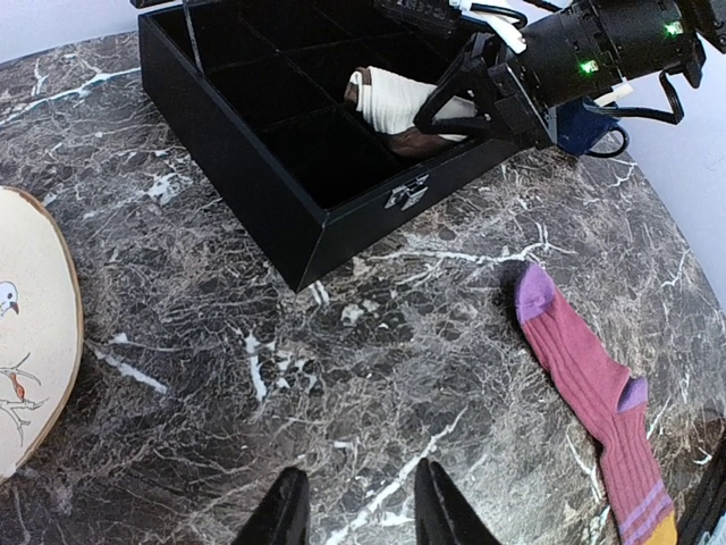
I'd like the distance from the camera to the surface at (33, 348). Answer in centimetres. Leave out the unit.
16.4
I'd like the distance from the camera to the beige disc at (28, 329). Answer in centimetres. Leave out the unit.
16.8
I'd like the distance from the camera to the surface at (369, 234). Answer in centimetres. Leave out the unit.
24.9
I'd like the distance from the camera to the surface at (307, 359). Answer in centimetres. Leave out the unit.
22.6
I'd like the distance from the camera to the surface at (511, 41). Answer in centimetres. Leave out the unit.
18.7
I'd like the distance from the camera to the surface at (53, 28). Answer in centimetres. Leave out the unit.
28.1
